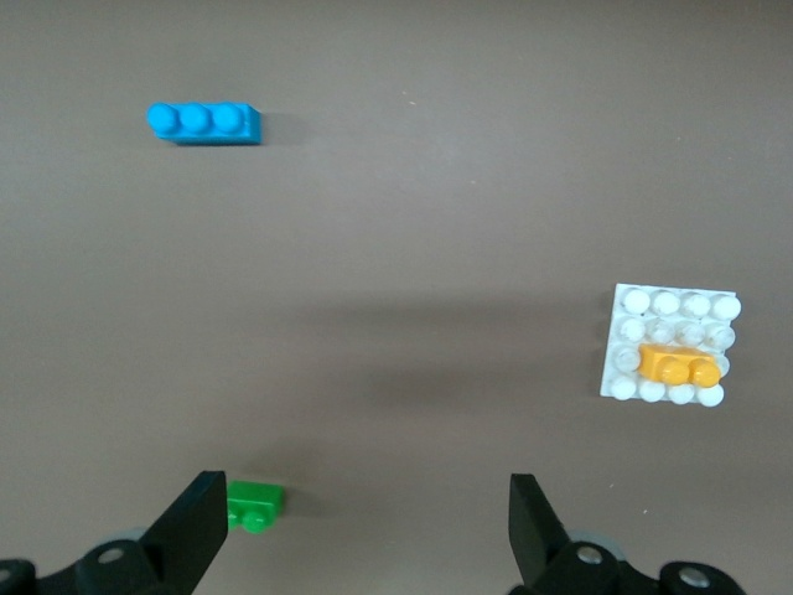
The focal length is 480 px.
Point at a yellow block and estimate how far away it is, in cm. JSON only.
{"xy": [664, 365], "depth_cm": 49.4}
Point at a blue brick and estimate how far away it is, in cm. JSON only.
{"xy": [177, 123], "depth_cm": 45.6}
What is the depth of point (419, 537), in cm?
58.6
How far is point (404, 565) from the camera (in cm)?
59.5
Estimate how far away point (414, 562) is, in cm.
59.4
